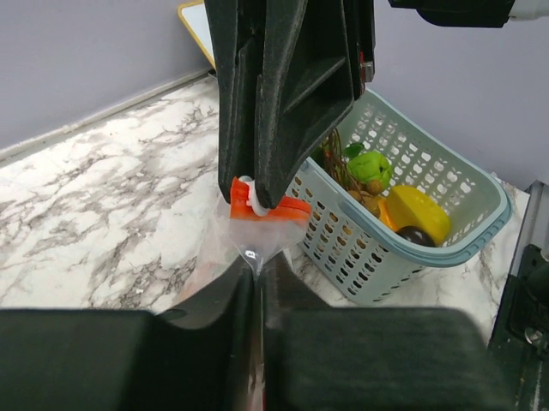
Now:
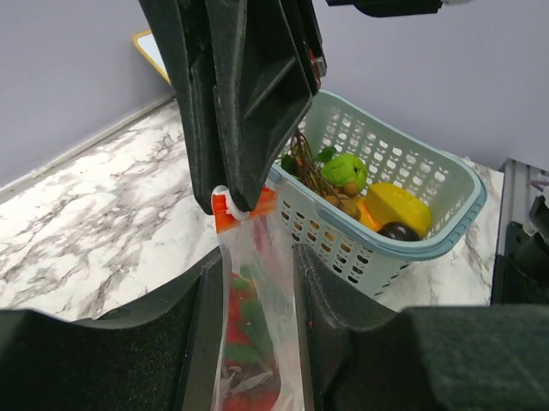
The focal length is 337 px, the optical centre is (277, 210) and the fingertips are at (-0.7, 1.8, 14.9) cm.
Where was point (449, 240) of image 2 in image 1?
[466, 251]
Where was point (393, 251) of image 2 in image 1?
[408, 253]
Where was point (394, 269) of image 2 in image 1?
[406, 272]
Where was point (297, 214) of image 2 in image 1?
[317, 204]
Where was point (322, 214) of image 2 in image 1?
[343, 207]
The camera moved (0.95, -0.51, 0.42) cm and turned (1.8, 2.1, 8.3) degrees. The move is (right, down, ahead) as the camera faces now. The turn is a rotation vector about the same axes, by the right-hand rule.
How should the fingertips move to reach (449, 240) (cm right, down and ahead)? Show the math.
In image 1: (466, 251)
Lens distortion: small
Without the rotation = (466, 251) rotated by (-1.8, -2.1, -8.3) degrees = (455, 234)
Disparity in x = 455 - 449 = 6 px, too small to triangulate
Depth by eye ≈ 32.5 cm
Right of the camera = (x - centre x) * depth / focal length = (449 - 277) * 32.5 / 337 = 16.6 cm
Down from the camera = (y - centre y) * depth / focal length = (240 - 210) * 32.5 / 337 = 2.9 cm
From the fingertips = (right, down, depth) - fingertips = (16.6, 2.9, 32.5) - (-0.7, 1.8, 14.9) = (17.3, 1.1, 17.6) cm
Between the fingers? no
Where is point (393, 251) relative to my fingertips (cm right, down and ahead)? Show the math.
In image 1: (408, 253)
Lens distortion: small
Without the rotation = (408, 253) rotated by (-1.8, -2.1, -8.3) degrees = (400, 245)
Disparity in x = 400 - 393 = 7 px, too small to triangulate
Depth by eye ≈ 31.5 cm
Right of the camera = (x - centre x) * depth / focal length = (393 - 277) * 31.5 / 337 = 10.8 cm
Down from the camera = (y - centre y) * depth / focal length = (251 - 210) * 31.5 / 337 = 3.8 cm
From the fingertips = (right, down, depth) - fingertips = (10.8, 3.8, 31.5) - (-0.7, 1.8, 14.9) = (11.5, 2.0, 16.6) cm
Between the fingers? no
